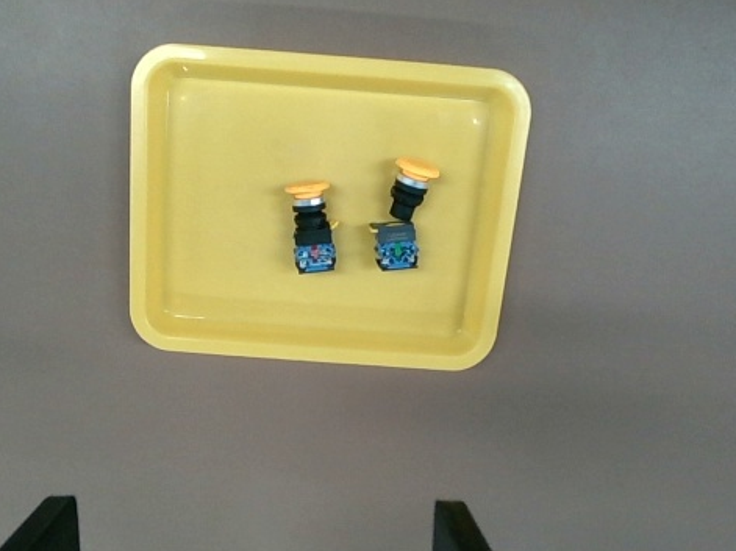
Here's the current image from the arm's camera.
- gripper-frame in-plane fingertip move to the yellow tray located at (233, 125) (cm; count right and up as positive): [-4.6, 16.6]
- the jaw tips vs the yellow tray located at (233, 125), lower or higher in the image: lower
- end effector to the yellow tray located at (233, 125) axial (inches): 15.3
